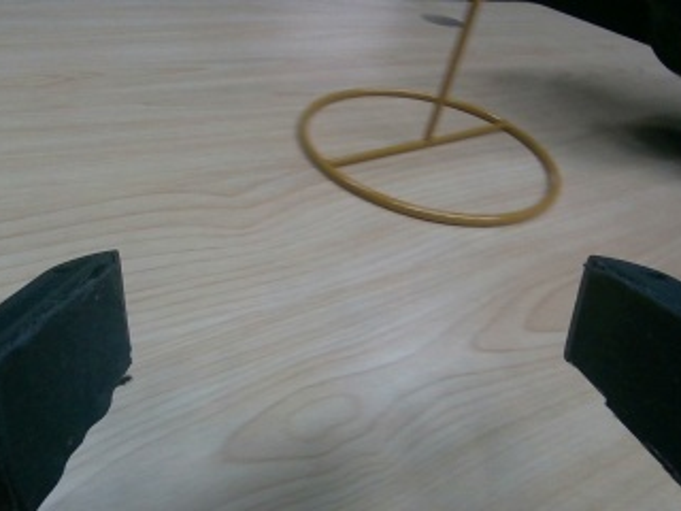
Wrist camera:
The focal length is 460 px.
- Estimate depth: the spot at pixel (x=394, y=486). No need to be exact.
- The estimated depth of the spot at pixel (x=394, y=486) from the camera is 0.13m.
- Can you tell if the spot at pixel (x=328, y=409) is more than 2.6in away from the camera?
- yes
